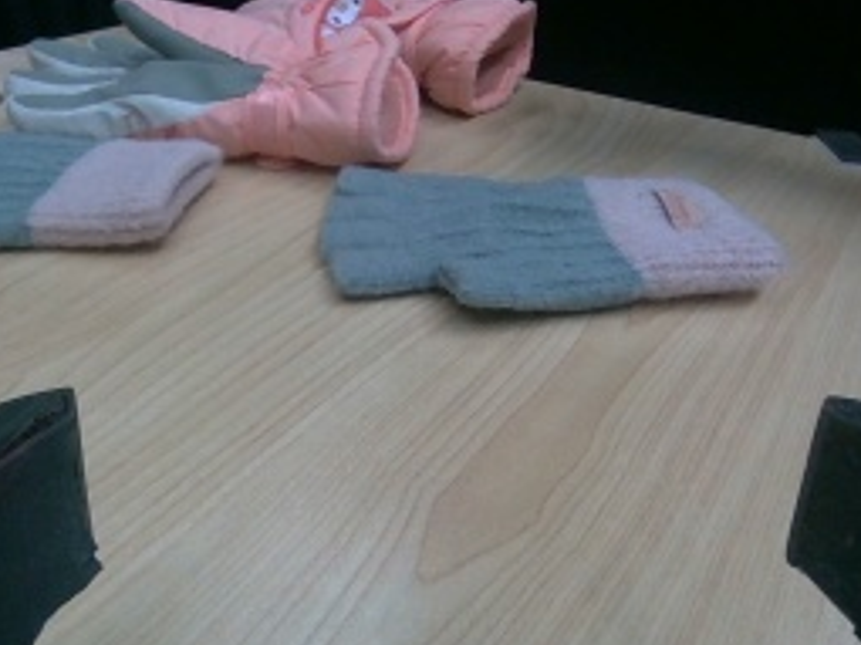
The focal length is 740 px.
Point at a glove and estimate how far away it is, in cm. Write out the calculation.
Location: (562, 244)
Endpoints: (322, 235), (781, 251)
Apparent size = sqrt((781 - 322)^2 + (251 - 235)^2) = 459 px
Real size ≈ 16.2 cm
Distance = focal length * real size / apparent size = 740 * 16.2 / 459 = 26.1 cm
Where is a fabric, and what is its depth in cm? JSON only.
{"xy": [214, 82], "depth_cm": 33.2}
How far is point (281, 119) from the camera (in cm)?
32.0
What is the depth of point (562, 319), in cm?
24.3
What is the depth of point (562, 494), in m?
0.18
